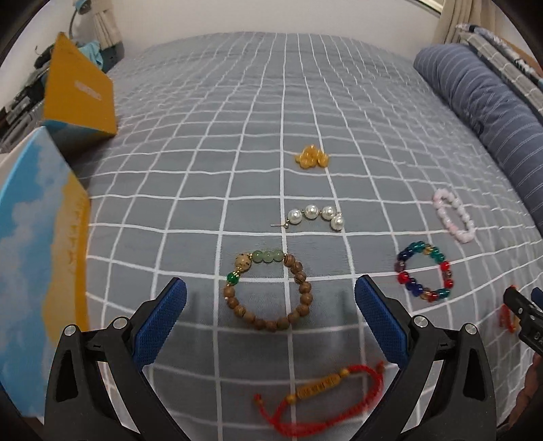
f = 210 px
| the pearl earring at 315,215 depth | 17.2 centimeters |
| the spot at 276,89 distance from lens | 35.7 centimeters |
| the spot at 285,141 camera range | 24.3 centimeters |
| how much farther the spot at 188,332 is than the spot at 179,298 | 2.3 centimeters |
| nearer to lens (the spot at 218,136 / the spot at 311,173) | The spot at 311,173 |
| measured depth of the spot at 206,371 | 10.9 centimeters |
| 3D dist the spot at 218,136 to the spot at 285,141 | 8.7 centimeters |
